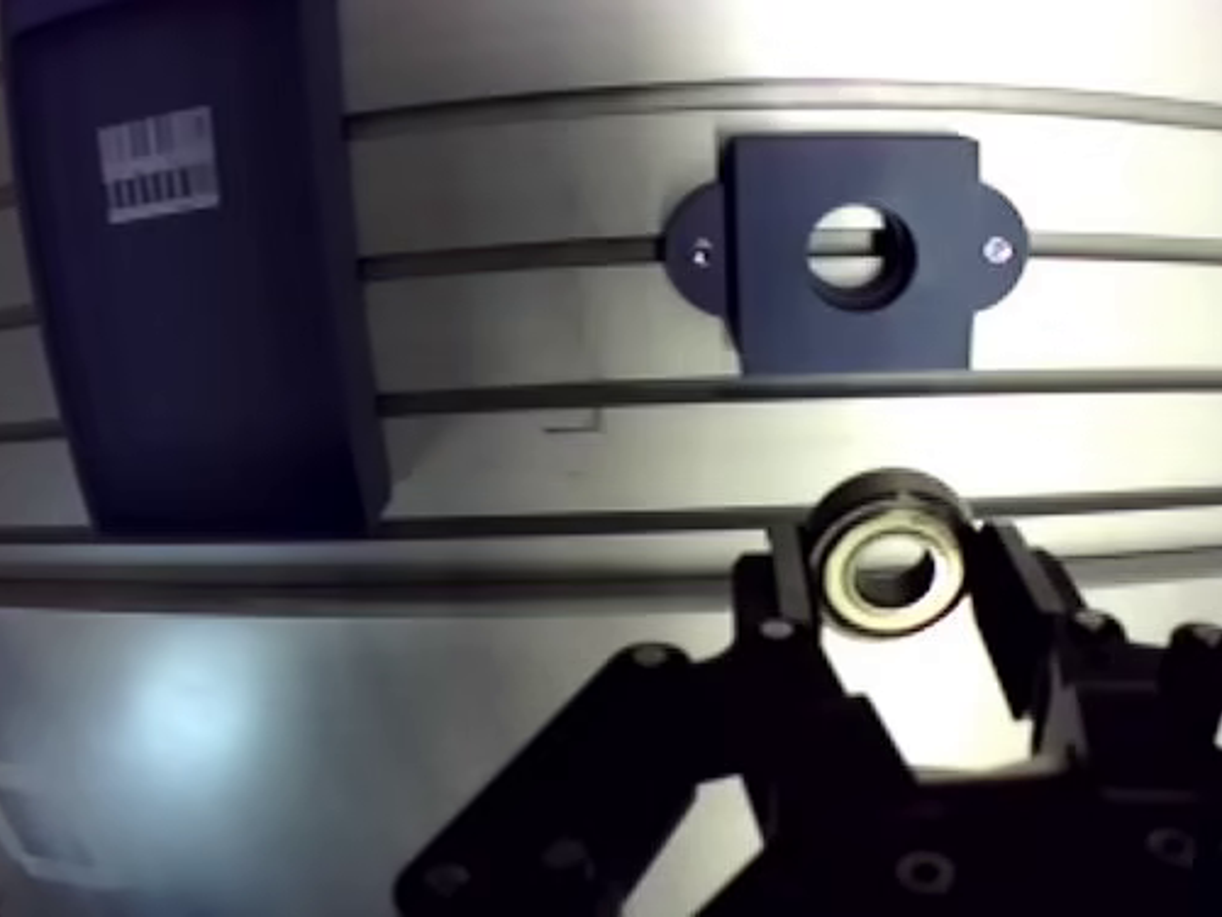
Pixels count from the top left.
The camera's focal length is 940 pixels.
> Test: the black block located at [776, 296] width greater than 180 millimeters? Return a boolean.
False
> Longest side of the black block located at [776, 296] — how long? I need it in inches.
4.7 inches.
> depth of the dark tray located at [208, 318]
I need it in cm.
29.7 centimeters.
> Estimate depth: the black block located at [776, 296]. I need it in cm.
28.3 centimeters.
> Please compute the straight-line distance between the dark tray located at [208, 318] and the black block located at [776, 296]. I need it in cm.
20.2 centimeters.
